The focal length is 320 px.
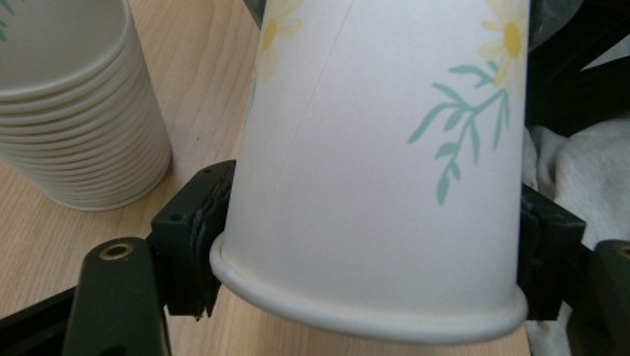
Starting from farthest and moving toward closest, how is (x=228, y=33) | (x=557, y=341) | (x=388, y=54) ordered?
(x=228, y=33)
(x=557, y=341)
(x=388, y=54)

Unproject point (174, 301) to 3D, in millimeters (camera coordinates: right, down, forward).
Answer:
(-31, 27, 70)

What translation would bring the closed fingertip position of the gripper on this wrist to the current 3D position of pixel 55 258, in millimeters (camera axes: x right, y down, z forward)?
(-142, 39, 51)

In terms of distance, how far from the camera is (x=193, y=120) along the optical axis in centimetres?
21.6

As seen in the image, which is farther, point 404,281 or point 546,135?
point 546,135

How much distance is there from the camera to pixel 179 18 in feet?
0.835

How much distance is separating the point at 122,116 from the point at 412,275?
0.440 ft

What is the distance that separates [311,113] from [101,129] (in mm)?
117

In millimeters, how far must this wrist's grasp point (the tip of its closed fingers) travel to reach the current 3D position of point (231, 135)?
128

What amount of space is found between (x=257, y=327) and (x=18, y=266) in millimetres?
121

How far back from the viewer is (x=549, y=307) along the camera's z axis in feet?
0.228

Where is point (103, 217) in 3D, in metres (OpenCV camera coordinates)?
(-0.117, 0.021, 0.176)

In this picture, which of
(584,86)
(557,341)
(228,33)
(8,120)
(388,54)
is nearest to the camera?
(388,54)

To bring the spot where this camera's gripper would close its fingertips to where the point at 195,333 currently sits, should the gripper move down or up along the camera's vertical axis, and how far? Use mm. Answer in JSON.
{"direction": "down", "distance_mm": 76}

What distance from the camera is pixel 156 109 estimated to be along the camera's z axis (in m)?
0.166

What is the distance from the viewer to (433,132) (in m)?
0.048

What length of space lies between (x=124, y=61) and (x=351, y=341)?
0.172 m

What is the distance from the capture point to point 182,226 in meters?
0.062

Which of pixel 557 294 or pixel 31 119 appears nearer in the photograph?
pixel 557 294

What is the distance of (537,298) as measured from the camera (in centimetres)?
6.9

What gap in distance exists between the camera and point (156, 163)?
7.06 inches

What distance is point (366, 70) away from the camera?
48 mm

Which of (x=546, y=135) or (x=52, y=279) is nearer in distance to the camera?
(x=52, y=279)

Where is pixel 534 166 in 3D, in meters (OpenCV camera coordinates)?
(0.195, -0.010, 0.285)

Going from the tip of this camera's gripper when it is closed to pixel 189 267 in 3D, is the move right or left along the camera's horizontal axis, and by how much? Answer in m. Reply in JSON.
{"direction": "left", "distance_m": 0.035}

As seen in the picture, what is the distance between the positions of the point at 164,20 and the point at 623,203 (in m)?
0.363

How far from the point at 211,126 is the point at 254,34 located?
9.8 centimetres
